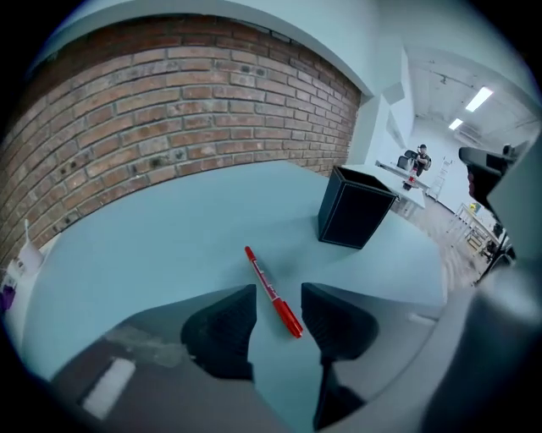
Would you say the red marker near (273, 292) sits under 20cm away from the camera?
yep
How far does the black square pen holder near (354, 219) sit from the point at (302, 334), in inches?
Looks like 6.1in.
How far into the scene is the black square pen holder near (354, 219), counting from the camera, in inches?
It's roughly 6.4in from the lens.
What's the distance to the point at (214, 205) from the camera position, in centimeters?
I'd say 27.3cm.
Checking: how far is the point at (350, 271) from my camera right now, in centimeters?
The camera is 15.8cm from the point at (350, 271).
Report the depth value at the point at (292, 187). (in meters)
Roughly 0.373m.
